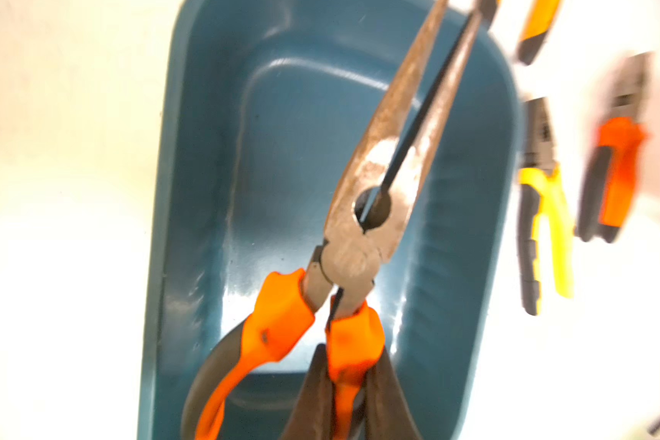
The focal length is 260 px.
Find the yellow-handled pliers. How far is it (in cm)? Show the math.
Location: (540, 178)
Edges: (520, 206), (566, 206)
Apparent span = 566 − 520 = 46 px
Real span ≈ 4.1 cm
Distance = focal length × real span ÷ apparent span = 260 × 4.1 ÷ 46 = 23.2 cm
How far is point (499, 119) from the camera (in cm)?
14.4
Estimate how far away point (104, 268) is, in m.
0.146
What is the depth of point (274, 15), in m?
0.127
